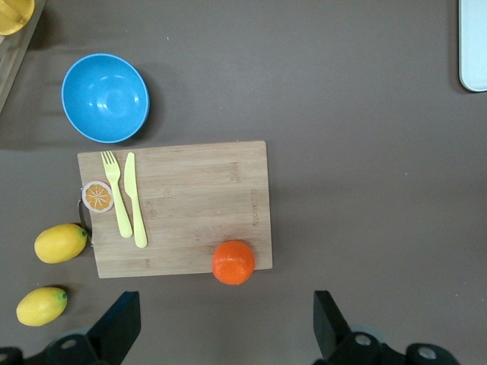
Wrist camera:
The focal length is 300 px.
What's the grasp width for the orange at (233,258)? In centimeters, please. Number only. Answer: 7.1
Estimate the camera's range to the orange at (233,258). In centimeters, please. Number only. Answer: 48.5
